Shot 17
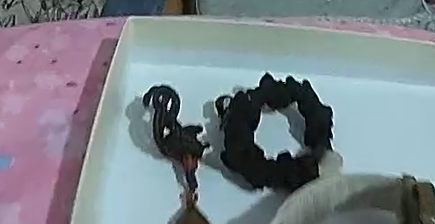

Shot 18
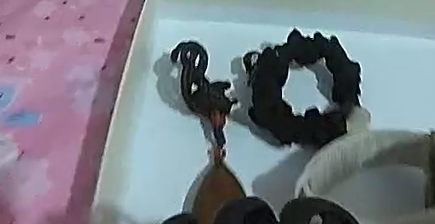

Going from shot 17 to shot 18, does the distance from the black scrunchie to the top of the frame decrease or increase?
Decrease
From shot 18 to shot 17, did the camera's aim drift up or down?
Up
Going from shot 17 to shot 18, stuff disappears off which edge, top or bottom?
Top
